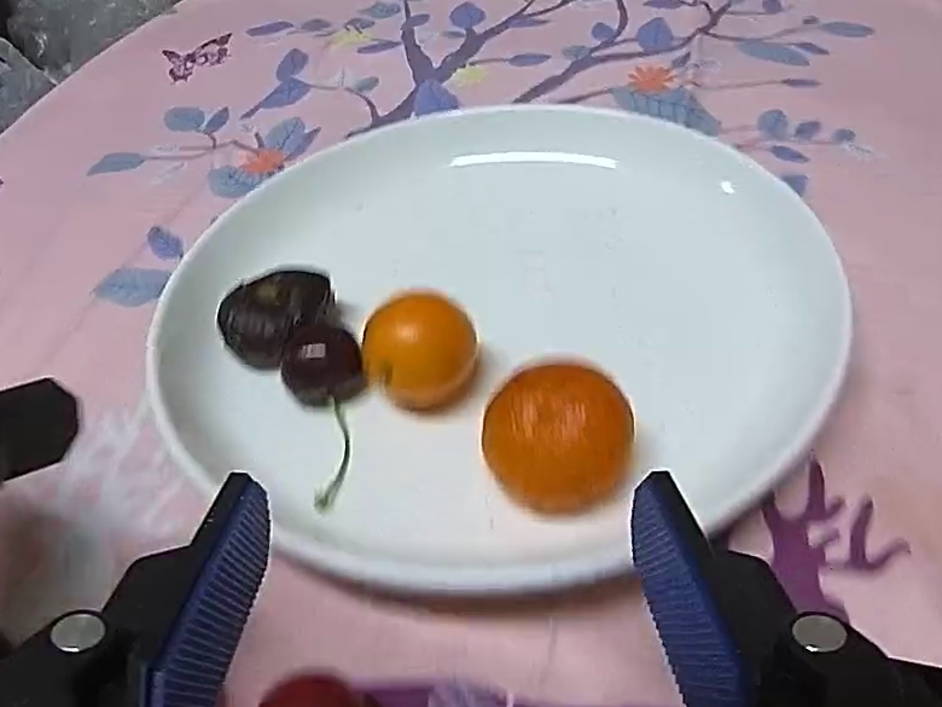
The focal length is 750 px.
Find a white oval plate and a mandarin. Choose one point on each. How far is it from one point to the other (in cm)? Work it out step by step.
White oval plate: pixel (632, 247), depth ≈ 30.5 cm
Mandarin: pixel (558, 427), depth ≈ 20.0 cm
Difference in the image plane ≈ 7.3 cm
Depth difference = 30.5 - 20.0 = 10.5 cm
Straight-line distance = √(difference in the image plane² + depth difference²) = √(7.3² + 10.5²) = 12.8 cm
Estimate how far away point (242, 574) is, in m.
0.102
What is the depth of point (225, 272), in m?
0.306
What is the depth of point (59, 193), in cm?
42.1
